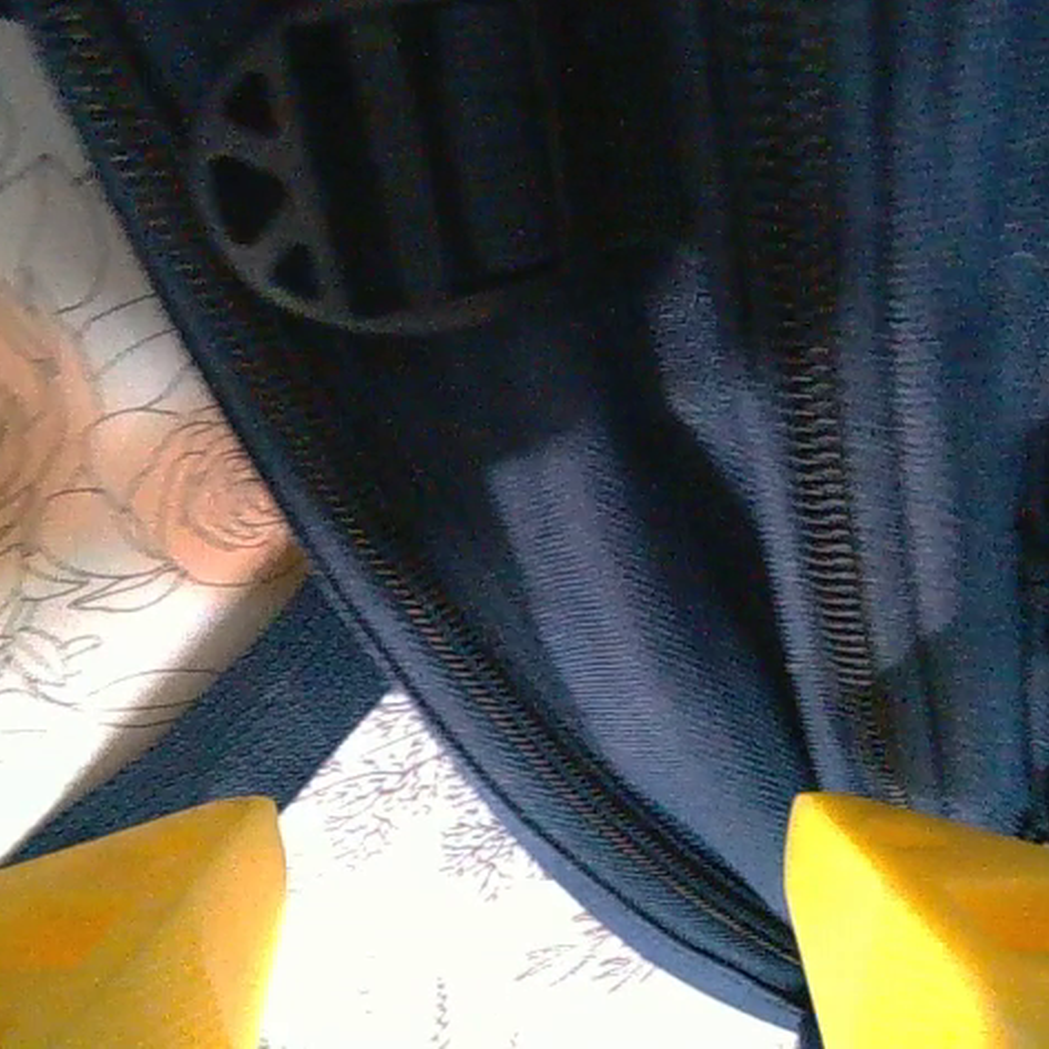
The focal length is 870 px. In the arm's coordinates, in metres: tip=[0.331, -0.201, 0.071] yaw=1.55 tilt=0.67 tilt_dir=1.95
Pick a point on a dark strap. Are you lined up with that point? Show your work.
Dark strap: pixel (231, 741)
Spot straight below the gripper: (353, 691)
Error right in the image ≈ -0.018 m
Error up in the image ≈ -0.005 m
Image right, in the arm's axes = (cos(yaw), sin(yaw)) = (cos(1.55), sin(1.55)) = (0.021, 1.000)
Image up, in the arm's axes = (-sin(yaw), cos(yaw)) = (-1.000, 0.021)
Move = error right × image right + error up × image up = -0.018 × (0.021, 1.000) + (-0.005) × (-1.000, 0.021) = (0.005, -0.018) m
Goal = tip + move = (0.331, -0.201) + (0.005, -0.018) = (0.336, -0.219) m
Length of the move = √(0.005² + (-0.018)²) = 0.019 m
Lined up (within 0.02 m)? 0.019 < 0.02, so yes
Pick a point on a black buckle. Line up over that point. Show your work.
Black buckle: pixel (362, 165)
Spot straight below the gripper: (353, 691)
Error right in the image ≈ -0.011 m
Error up in the image ≈ 0.069 m
Image right, in the arm's axes = (cos(yaw), sin(yaw)) = (cos(1.55), sin(1.55)) = (0.021, 1.000)
Image up, in the arm's axes = (-sin(yaw), cos(yaw)) = (-1.000, 0.021)
Move = error right × image right + error up × image up = -0.011 × (0.021, 1.000) + 0.069 × (-1.000, 0.021) = (-0.069, -0.010) m
Goal = tip + move = (0.331, -0.201) + (-0.069, -0.010) = (0.262, -0.211) m
Length of the move = √((-0.069)² + (-0.010)²) = 0.070 m
Lined up before the move (within 0.02 m)? 0.070 ≥ 0.02, so no
